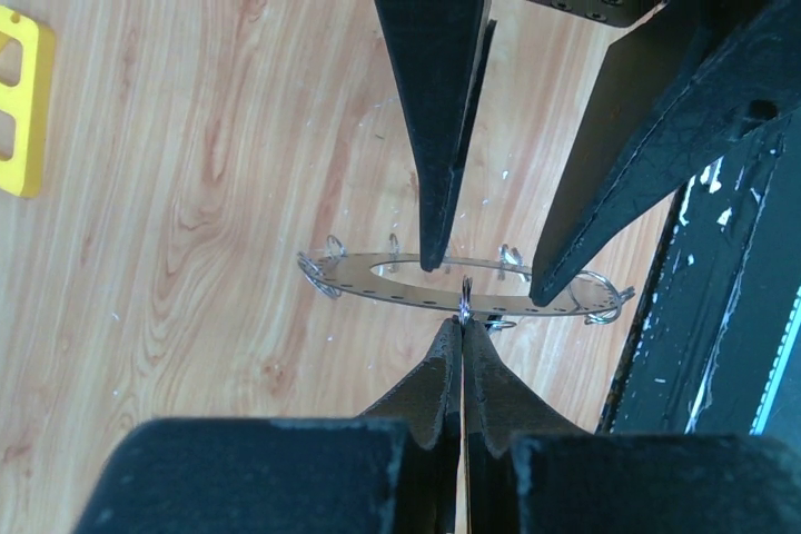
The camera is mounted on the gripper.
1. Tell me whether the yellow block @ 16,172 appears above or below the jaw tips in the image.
The yellow block @ 16,172 appears above the jaw tips in the image.
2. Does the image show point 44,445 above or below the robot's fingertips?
Point 44,445 appears below the robot's fingertips in the image.
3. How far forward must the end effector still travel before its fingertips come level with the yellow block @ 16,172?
The yellow block @ 16,172 is 0.202 m ahead.
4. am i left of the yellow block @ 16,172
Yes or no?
no
